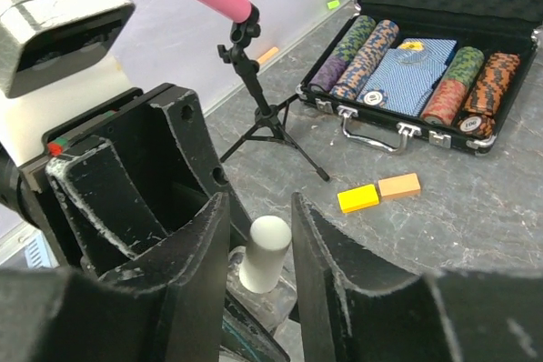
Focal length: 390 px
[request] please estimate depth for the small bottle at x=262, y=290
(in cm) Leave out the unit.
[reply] 15.6
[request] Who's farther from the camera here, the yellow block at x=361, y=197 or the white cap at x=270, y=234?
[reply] yellow block
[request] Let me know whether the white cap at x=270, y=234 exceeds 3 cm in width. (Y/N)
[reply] N
